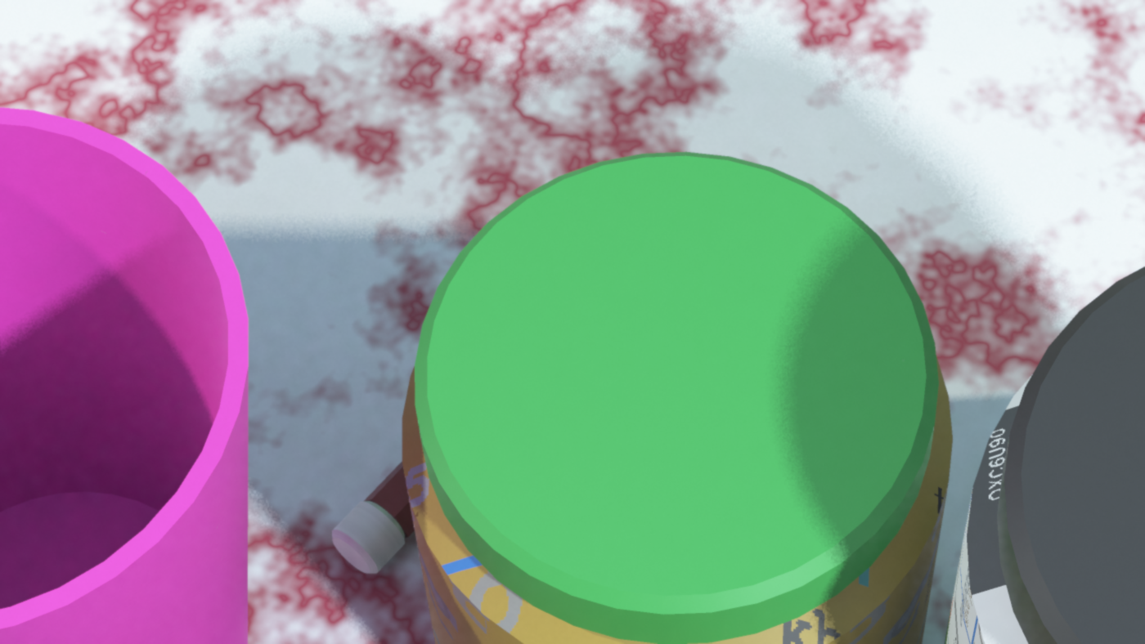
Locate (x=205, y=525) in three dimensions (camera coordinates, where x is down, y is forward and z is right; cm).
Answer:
(3.0, 45.8, -5.4)

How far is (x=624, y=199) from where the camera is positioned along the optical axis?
476 mm

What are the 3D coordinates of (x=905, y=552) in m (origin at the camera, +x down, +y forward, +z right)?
(0.035, 0.465, 0.050)

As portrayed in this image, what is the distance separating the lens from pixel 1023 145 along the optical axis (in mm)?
593

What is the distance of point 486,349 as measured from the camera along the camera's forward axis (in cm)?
46.4

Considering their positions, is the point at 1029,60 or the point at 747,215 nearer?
the point at 747,215

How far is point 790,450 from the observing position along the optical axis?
454mm

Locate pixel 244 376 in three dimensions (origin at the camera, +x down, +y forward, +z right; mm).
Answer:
(8, 453, -48)

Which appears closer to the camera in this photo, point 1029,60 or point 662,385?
point 662,385

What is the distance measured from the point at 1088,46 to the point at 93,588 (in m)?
0.253

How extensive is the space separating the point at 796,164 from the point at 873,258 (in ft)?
0.409

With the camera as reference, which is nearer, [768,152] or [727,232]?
[727,232]

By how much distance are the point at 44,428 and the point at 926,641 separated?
15.9cm

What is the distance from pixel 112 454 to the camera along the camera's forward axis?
547mm

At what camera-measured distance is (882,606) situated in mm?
465

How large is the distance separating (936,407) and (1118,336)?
67 mm

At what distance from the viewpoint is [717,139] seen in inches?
23.45

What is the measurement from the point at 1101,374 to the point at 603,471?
0.080m

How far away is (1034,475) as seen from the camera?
0.403 meters

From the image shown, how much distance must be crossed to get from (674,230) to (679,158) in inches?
0.51

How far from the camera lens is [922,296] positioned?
1.894ft
